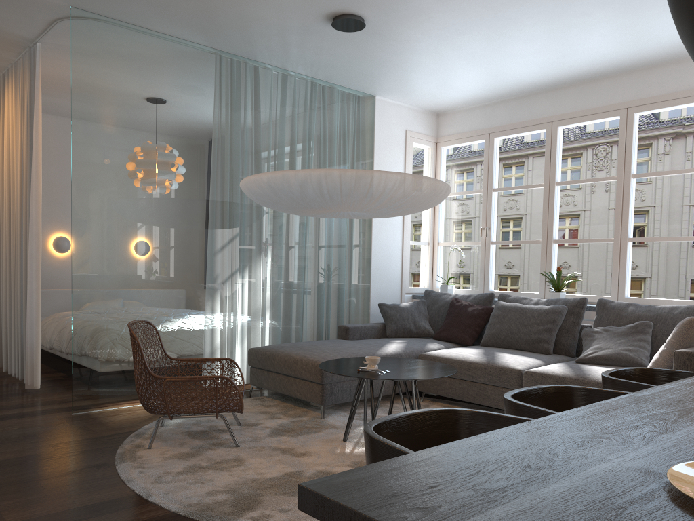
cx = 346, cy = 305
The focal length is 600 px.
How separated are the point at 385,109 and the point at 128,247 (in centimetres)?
302

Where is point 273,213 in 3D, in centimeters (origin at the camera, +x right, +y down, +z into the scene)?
(-64, -80, 522)

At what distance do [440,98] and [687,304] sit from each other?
2.98m

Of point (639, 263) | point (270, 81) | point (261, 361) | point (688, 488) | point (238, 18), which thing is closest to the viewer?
point (688, 488)

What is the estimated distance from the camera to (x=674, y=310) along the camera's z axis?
4247 millimetres

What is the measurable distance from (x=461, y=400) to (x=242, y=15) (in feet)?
11.0

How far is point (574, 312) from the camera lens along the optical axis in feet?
15.7

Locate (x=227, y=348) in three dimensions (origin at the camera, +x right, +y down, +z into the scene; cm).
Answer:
(-100, 36, 500)

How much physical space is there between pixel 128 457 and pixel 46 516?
2.53 feet

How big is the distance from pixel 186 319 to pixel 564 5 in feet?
11.4

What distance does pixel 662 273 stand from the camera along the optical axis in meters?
55.1

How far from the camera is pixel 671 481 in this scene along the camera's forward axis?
3.49ft

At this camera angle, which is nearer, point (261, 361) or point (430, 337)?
point (261, 361)

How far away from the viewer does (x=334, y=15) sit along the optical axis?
13.4ft

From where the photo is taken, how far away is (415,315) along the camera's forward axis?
18.6 feet

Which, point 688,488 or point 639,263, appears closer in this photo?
point 688,488

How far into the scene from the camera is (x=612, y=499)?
1017mm

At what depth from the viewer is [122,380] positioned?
443 centimetres

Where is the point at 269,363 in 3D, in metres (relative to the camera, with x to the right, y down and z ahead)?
(-0.60, 0.45, 4.66)

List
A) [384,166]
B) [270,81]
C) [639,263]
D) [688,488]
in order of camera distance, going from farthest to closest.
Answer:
[639,263], [384,166], [270,81], [688,488]

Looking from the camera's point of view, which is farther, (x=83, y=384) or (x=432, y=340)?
(x=432, y=340)

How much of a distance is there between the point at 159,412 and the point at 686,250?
59.5m

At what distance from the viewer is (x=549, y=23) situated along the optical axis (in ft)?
13.6
